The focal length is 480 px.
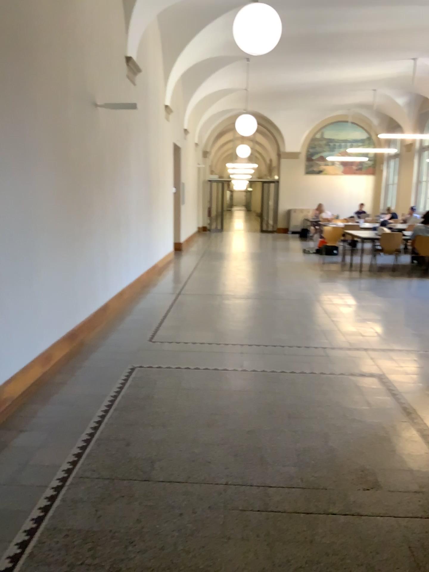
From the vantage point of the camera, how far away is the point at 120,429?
9.91 ft

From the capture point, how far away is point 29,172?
345 cm

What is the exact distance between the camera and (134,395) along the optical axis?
3.53 meters

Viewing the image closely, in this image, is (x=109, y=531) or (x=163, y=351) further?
(x=163, y=351)

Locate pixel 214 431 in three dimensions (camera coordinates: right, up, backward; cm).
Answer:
(1, -95, -302)

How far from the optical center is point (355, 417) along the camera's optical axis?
3236mm

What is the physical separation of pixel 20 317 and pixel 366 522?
2500mm

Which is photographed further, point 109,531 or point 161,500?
point 161,500

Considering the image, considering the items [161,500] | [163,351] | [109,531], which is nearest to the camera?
[109,531]

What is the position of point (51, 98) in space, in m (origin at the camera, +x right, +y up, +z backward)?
(-1.30, 1.45, -3.86)

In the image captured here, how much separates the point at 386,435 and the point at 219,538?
55.0 inches

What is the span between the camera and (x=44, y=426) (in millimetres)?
3020

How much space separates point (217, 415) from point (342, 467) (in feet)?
2.98

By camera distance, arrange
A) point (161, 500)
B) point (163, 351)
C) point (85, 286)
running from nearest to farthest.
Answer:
point (161, 500) < point (163, 351) < point (85, 286)

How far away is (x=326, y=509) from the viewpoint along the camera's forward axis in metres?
2.30

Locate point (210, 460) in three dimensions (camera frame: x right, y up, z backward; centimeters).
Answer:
(-2, -101, -269)

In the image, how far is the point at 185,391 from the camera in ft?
11.9

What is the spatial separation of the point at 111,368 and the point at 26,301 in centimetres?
95

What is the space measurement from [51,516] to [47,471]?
0.36m

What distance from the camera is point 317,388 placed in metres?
3.72

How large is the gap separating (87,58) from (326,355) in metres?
3.70

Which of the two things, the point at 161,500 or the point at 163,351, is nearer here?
the point at 161,500

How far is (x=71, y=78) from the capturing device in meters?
4.32
